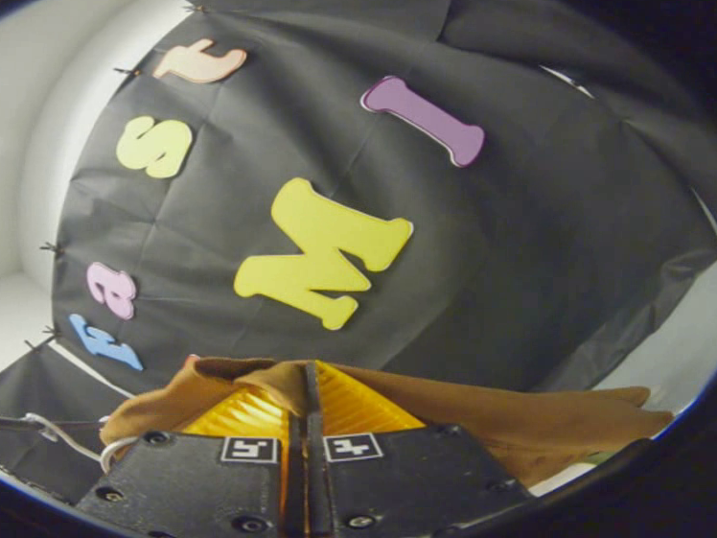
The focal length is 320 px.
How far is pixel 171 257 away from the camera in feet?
2.28

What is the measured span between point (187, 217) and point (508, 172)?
76.9 cm

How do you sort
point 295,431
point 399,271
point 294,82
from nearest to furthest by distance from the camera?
point 295,431 < point 294,82 < point 399,271

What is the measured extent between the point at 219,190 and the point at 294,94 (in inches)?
11.70

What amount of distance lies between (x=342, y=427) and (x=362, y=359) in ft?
2.63

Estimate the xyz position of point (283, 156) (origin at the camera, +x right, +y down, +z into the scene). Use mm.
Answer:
(-148, -266, 583)

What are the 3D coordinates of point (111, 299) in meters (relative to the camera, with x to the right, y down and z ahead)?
(-0.814, 0.127, 0.775)

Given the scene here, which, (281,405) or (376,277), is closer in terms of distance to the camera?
(281,405)

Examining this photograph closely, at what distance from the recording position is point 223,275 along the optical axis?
71.6cm

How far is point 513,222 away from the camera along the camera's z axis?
66.4 centimetres

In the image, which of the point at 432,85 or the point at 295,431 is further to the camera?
the point at 432,85

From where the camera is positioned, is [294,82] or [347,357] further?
[347,357]

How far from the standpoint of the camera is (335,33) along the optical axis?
0.48 meters

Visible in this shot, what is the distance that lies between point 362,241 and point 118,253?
2.339 feet

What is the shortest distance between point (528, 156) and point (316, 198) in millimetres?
511

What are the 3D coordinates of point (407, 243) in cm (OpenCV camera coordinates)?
(11.3, -6.5, 68.5)

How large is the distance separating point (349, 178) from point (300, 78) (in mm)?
274

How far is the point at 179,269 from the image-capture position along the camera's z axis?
2.325 ft

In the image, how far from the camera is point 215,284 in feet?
2.41

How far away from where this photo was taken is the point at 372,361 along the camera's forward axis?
0.86 m

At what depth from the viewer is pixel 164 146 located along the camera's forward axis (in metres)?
0.57

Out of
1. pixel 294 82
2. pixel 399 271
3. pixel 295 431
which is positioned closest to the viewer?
pixel 295 431

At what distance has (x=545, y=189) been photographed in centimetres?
62.5
